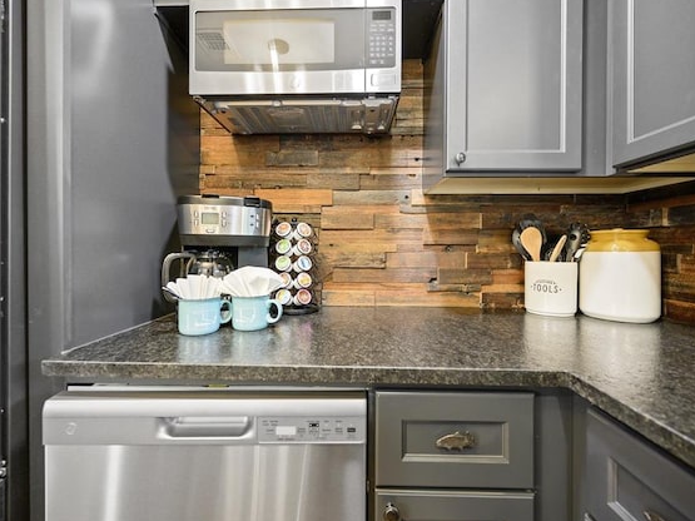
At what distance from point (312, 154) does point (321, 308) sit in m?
0.59

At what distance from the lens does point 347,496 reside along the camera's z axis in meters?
0.71

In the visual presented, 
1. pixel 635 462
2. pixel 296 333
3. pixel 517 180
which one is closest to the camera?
pixel 635 462

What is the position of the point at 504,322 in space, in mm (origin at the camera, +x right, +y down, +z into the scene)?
(481, 190, 1129)

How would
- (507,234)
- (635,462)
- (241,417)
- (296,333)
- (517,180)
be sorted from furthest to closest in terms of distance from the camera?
(507,234) > (517,180) > (296,333) > (241,417) > (635,462)

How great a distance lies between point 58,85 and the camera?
771 mm

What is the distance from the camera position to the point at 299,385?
737 mm

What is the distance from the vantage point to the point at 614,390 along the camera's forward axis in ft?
1.94

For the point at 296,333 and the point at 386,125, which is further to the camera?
the point at 386,125

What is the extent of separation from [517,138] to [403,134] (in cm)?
47

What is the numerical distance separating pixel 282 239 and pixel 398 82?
608 mm

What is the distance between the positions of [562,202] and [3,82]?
166 centimetres

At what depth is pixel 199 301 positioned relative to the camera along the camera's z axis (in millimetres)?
889

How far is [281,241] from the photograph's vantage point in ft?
4.08

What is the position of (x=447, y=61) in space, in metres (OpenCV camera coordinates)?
(0.28, -0.56, 1.03)

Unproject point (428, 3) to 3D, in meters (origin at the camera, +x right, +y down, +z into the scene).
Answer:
(0.24, -0.75, 1.06)

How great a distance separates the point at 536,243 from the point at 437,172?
0.47 m

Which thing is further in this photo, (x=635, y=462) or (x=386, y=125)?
(x=386, y=125)

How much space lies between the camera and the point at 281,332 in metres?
0.97

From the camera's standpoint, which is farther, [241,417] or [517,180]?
[517,180]

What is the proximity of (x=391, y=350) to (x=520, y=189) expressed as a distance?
82 centimetres

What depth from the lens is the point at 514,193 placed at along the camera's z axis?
4.44 ft

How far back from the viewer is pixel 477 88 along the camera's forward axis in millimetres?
1023
